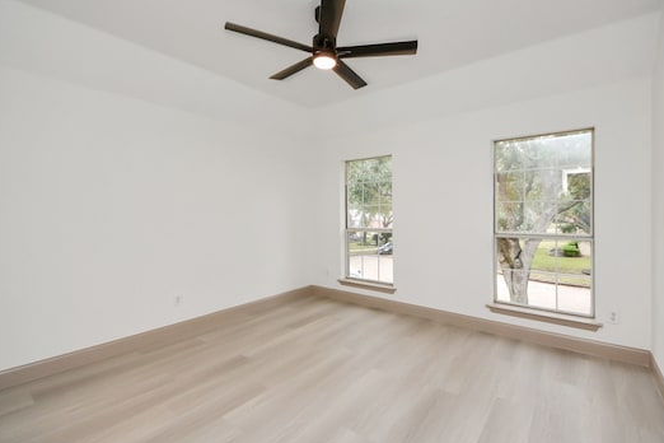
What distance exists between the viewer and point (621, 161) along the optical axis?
8.50 feet

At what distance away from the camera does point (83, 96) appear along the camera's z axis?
9.90 ft

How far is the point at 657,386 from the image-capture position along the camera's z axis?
2236 mm

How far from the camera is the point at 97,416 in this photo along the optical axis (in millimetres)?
2321

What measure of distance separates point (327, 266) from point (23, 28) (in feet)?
13.5

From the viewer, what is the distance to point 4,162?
2.70 metres

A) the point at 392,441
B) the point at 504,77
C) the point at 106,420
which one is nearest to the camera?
the point at 392,441

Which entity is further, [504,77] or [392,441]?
[504,77]

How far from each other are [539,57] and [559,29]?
304 millimetres

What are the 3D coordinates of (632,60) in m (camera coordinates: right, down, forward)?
(2.55, -1.36, 2.35)

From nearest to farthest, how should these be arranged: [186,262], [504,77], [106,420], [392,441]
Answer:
[392,441] < [106,420] < [504,77] < [186,262]

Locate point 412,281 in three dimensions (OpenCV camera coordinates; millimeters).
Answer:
(1108, 802, 4107)

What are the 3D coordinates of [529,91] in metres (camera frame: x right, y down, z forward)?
(2.03, -1.33, 2.93)

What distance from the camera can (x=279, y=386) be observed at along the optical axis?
8.45ft

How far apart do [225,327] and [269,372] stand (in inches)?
52.3

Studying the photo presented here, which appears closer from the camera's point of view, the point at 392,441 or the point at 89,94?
the point at 392,441

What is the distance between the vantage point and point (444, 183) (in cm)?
374

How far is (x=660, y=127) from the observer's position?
215 cm

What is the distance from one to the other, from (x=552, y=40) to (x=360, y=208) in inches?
124

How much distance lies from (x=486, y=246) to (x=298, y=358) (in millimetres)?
2358

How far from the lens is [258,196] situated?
14.9ft

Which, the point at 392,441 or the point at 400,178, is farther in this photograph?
the point at 400,178

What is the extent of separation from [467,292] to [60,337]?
404 cm
